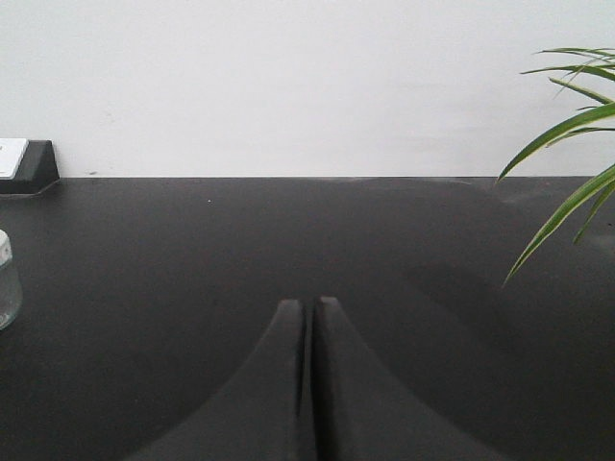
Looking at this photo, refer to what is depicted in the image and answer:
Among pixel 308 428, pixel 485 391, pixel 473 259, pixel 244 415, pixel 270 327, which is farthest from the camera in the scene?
pixel 473 259

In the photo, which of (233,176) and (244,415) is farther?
(233,176)

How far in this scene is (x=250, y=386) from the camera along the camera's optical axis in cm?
7.8

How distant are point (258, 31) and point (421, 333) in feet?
1.84

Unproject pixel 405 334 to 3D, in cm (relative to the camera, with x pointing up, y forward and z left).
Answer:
(-10.8, 43.5, -9.2)

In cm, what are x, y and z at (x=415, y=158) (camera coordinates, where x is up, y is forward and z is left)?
(10.9, 89.0, -20.9)

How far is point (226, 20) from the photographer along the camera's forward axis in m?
0.76

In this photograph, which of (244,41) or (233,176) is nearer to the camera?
(244,41)

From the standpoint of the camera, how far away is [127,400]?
348 millimetres

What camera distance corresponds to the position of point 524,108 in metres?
0.86

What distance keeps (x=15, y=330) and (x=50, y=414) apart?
11.7cm

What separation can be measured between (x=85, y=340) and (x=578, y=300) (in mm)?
486

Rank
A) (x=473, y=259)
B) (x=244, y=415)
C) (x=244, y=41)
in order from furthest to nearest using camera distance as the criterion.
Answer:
(x=244, y=41) → (x=473, y=259) → (x=244, y=415)

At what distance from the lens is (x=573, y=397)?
37.5 centimetres

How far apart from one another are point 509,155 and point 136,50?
0.69 m

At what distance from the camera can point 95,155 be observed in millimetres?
845

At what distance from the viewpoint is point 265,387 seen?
0.08 metres

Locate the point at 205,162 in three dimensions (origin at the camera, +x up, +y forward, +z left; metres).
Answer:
(0.099, 0.862, 0.179)

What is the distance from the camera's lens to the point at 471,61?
820 mm

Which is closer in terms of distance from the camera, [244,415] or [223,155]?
[244,415]

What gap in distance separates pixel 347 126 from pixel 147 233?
41.9 centimetres

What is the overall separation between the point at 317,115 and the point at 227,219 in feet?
0.97

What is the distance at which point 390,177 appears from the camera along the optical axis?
0.85 metres
